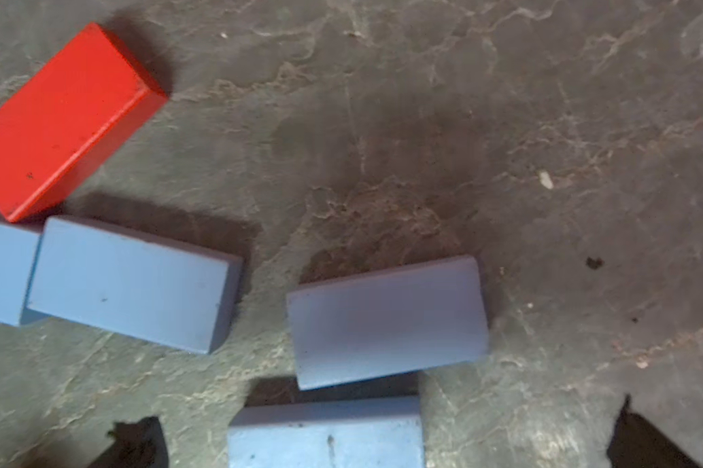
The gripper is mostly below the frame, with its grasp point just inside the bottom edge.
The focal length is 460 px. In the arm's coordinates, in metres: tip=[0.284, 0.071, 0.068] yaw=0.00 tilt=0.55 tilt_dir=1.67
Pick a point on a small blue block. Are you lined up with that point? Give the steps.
Small blue block: at (320, 460)
Where the gripper would land: (393, 378)
Offset right in the picture ≈ -0.021 m
Offset up in the picture ≈ -0.022 m
Picture right, in the arm's axes = (cos(yaw), sin(yaw)) = (cos(0.00), sin(0.00)) = (1.000, 0.000)
Picture up, in the arm's axes = (-sin(yaw), cos(yaw)) = (0.000, 1.000)
Move = offset right × picture right + offset up × picture up = -0.021 × (1.000, 0.000) + (-0.022) × (0.000, 1.000) = (-0.021, -0.022) m
New position = tip + move = (0.284, 0.071) + (-0.021, -0.022) = (0.263, 0.049) m
Length of the move = √((-0.021)² + (-0.022)²) = 0.030 m
Lined up (within 0.02 m)? 0.030 ≥ 0.02, so no
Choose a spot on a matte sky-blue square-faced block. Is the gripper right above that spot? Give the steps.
Matte sky-blue square-faced block: at (374, 325)
Where the gripper would land: (393, 378)
Offset right in the picture ≈ -0.005 m
Offset up in the picture ≈ 0.015 m
Picture right, in the arm's axes = (cos(yaw), sin(yaw)) = (cos(0.00), sin(0.00)) = (1.000, 0.000)
Picture up, in the arm's axes = (-sin(yaw), cos(yaw)) = (0.000, 1.000)
Move = offset right × picture right + offset up × picture up = -0.005 × (1.000, 0.000) + 0.015 × (0.000, 1.000) = (-0.005, 0.015) m
New position = tip + move = (0.284, 0.071) + (-0.005, 0.015) = (0.279, 0.086) m
Length of the move = √((-0.005)² + 0.015²) = 0.016 m
Lined up (within 0.02 m)? 0.016 < 0.02, so yes
